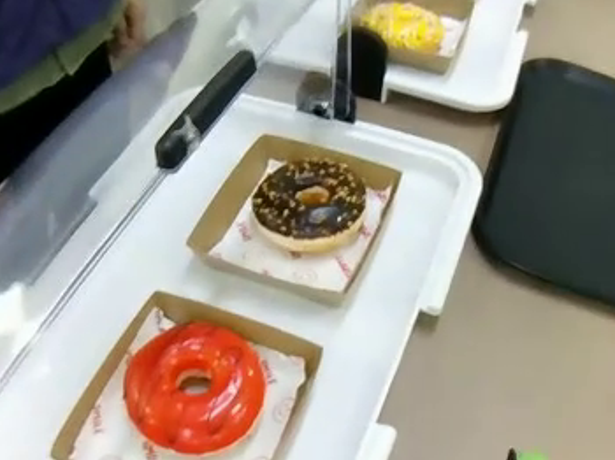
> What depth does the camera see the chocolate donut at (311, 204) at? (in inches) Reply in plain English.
The chocolate donut at (311, 204) sits about 20.2in away.
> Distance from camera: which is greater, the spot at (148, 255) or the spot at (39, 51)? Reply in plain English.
I think the spot at (39, 51).
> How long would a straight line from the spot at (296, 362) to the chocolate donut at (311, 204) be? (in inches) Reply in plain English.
About 5.6in, straight-line.
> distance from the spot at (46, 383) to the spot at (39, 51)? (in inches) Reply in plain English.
approx 14.0in
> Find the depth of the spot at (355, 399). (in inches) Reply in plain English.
Maybe 16.5in.
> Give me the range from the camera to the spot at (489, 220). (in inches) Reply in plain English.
About 21.2in.
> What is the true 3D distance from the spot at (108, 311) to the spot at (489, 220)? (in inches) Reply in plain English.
I'd say 12.9in.
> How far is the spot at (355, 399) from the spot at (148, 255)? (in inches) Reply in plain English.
Looks like 8.1in.
